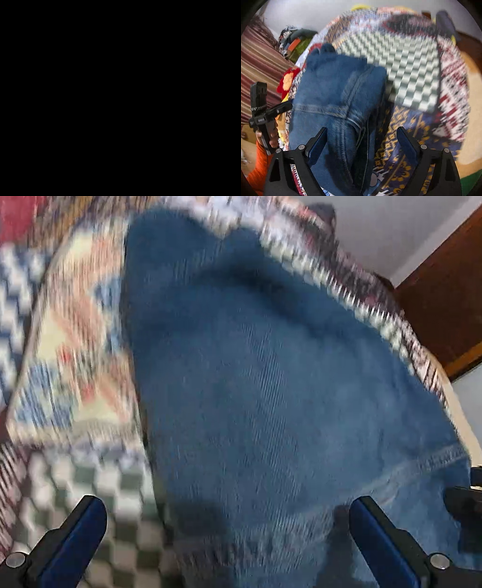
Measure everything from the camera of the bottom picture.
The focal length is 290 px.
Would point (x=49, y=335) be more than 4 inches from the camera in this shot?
Yep
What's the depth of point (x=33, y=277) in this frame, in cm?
About 17.5 centimetres
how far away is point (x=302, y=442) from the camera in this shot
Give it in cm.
About 13.2 centimetres
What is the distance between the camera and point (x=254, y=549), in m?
About 0.107 metres
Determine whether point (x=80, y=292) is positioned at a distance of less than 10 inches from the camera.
Yep
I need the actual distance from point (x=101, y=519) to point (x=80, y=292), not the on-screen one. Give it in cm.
About 17.2 centimetres
